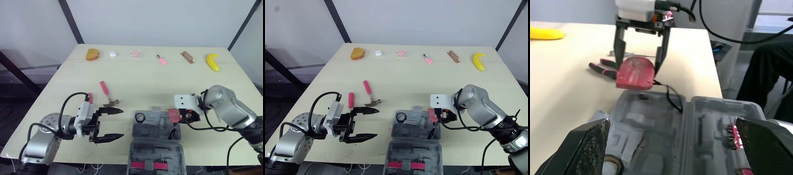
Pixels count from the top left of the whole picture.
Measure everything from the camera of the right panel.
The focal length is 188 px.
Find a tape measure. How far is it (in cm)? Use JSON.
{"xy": [635, 73], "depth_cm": 29.2}
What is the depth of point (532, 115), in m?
0.32
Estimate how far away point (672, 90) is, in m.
0.38
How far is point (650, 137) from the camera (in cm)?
26.7
